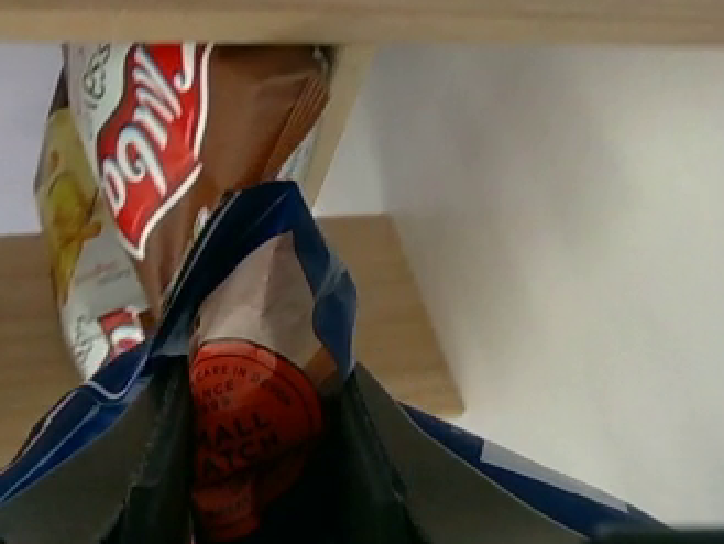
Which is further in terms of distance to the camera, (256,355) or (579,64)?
(579,64)

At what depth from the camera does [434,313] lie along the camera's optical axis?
28.65 inches

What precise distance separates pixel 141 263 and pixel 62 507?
0.328 m

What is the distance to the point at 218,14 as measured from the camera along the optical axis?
0.295 meters

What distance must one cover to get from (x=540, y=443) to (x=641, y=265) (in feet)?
0.538

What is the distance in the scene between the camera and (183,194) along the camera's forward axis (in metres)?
0.374

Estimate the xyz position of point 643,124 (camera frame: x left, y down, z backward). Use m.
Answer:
(-0.154, -0.082, -0.490)

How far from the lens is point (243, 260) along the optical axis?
146 mm

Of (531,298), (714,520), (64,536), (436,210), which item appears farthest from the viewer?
(436,210)

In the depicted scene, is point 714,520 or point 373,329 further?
point 373,329

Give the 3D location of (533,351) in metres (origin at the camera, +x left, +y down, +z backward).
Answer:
(-0.116, 0.054, -0.605)

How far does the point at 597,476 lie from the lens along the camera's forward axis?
1.809ft

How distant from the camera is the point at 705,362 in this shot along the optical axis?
46.5cm

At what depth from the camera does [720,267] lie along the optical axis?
17.73 inches

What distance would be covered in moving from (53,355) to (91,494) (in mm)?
565

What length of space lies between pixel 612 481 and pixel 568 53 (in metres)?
0.262

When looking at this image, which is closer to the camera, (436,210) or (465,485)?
(465,485)

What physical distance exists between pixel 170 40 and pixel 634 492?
0.382 metres

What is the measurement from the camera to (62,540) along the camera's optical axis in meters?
0.070

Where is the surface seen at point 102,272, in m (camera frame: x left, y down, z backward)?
(0.156, 0.000, -0.505)

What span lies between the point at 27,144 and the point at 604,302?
0.565 metres

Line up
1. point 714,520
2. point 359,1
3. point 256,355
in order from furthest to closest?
point 714,520 → point 359,1 → point 256,355

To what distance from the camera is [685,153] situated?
0.465 meters
